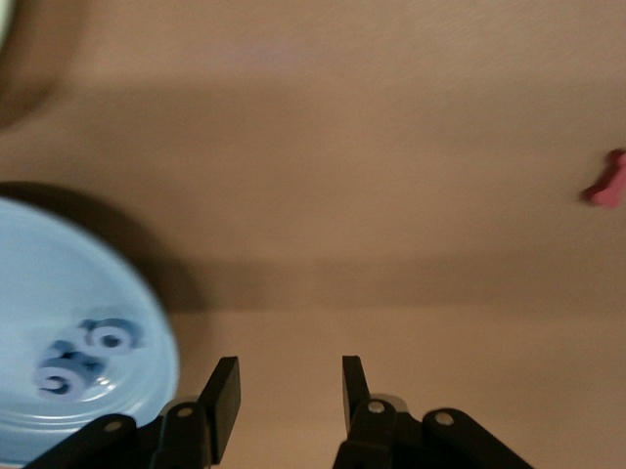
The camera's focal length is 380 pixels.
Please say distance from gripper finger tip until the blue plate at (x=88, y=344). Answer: Estimated at 0.147 m.
